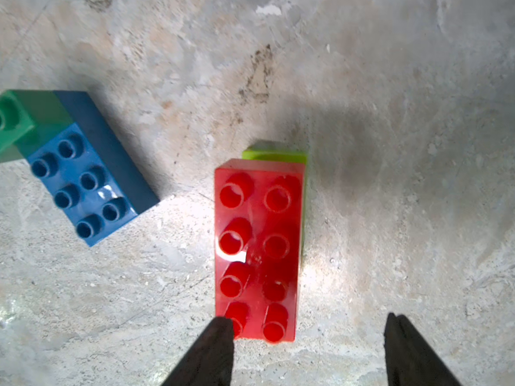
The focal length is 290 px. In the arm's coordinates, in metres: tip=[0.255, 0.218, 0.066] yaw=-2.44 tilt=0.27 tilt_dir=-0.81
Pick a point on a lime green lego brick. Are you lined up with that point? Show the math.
Lime green lego brick: pixel (18, 122)
Going straight down, the gripper lands at: (303, 283)
Gap right in the image ≈ -0.110 m
Gap up in the image ≈ 0.062 m
Image right, in the arm's axes = (cos(yaw), sin(yaw)) = (cos(-2.44), sin(-2.44)) = (-0.764, -0.645)
Image up, in the arm's axes = (-sin(yaw), cos(yaw)) = (0.645, -0.764)
Move = gap right × image right + gap up × image up = -0.110 × (-0.764, -0.645) + 0.062 × (0.645, -0.764) = (0.124, 0.024) m
New position = tip + move = (0.255, 0.218) + (0.124, 0.024) = (0.379, 0.242) m
Distance to move = √(0.124² + 0.024²) = 0.126 m
Lined up (within 0.02 m)? 0.126 ≥ 0.02, so no
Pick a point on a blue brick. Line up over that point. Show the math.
Blue brick: pixel (91, 176)
Going straight down, the gripper lands at: (303, 283)
Gap right in the image ≈ -0.098 m
Gap up in the image ≈ 0.037 m
Image right, in the arm's axes = (cos(yaw), sin(yaw)) = (cos(-2.44), sin(-2.44)) = (-0.764, -0.645)
Image up, in the arm's axes = (-sin(yaw), cos(yaw)) = (0.645, -0.764)
Move = gap right × image right + gap up × image up = -0.098 × (-0.764, -0.645) + 0.037 × (0.645, -0.764) = (0.099, 0.035) m
New position = tip + move = (0.255, 0.218) + (0.099, 0.035) = (0.354, 0.253) m
Distance to move = √(0.099² + 0.035²) = 0.105 m
Lined up to begin with (within 0.02 m)? 0.105 ≥ 0.02, so no
